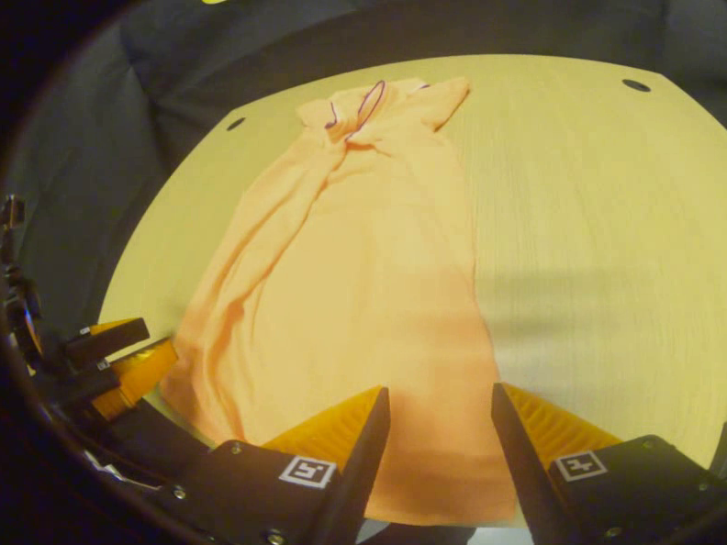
Checking: how far is the table at <628, 248> from my camera right now? Roughly is fine. Use a full sentence.
=> In this image, the depth of the table at <628, 248> is roughly 150 millimeters.
I want to know how far the surface at <396, 347> is from the camera. Roughly is fine. Use a full sentence.
=> From the lens, the surface at <396, 347> is about 182 millimeters away.
For my depth test, please say which of the surface at <486, 247> and the surface at <369, 409> is the farther object. Use a full sentence.
=> Ranking the surface at <486, 247> and the surface at <369, 409> by depth, the farther comes out as the surface at <486, 247>.
